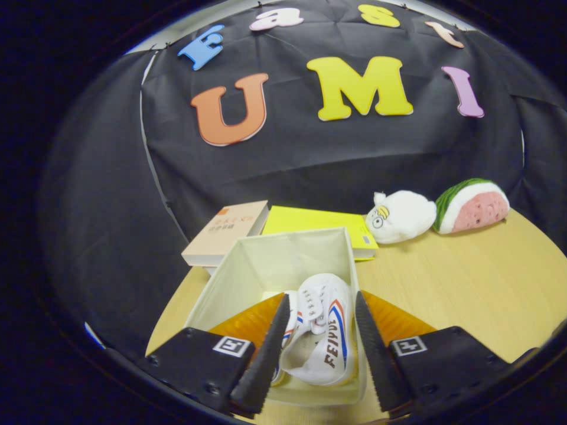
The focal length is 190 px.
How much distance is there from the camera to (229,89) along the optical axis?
1.797ft

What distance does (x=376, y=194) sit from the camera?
1.668 feet

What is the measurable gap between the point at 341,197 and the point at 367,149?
0.227 m

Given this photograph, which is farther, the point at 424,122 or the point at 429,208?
the point at 424,122

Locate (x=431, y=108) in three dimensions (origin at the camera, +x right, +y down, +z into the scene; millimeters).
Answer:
(523, -473, 446)

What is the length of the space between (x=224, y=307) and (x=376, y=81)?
32.48 inches

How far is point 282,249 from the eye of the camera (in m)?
0.302

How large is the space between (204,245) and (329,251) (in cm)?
28.1

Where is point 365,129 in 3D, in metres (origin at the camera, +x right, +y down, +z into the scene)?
(0.272, -0.342, 0.565)

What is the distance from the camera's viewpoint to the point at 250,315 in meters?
0.115

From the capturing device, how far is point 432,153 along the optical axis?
539 millimetres

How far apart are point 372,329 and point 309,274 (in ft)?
0.778

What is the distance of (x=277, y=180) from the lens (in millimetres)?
690

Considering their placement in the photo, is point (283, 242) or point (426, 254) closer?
point (283, 242)

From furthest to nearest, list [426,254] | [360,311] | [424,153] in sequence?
[424,153]
[426,254]
[360,311]

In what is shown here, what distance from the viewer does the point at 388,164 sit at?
1.980ft

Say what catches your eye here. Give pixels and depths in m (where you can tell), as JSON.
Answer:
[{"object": "watermelon plush", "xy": [472, 206], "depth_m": 0.301}, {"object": "open storage box", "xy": [247, 260], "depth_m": 0.325}, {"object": "white plush toy", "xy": [401, 215], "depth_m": 0.376}, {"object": "shoe", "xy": [322, 331]}, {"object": "wooden table", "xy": [472, 289], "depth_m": 0.195}, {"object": "tan book", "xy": [225, 233], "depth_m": 0.439}]

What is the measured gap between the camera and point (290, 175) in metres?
0.678
